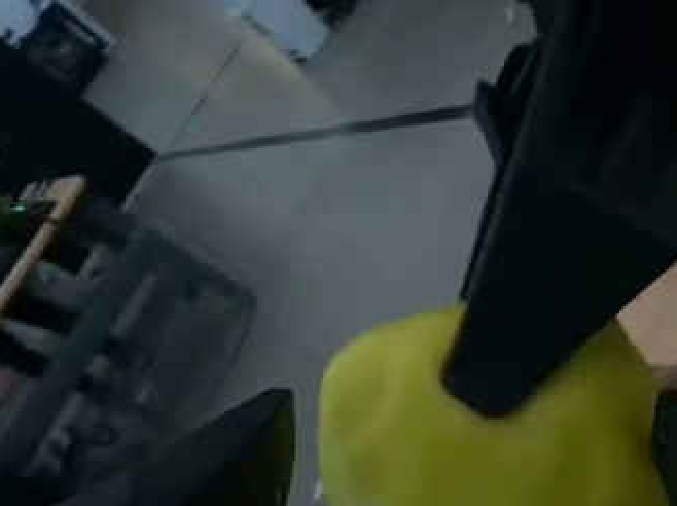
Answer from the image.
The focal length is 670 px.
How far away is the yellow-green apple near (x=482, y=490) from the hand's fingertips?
14 millimeters.
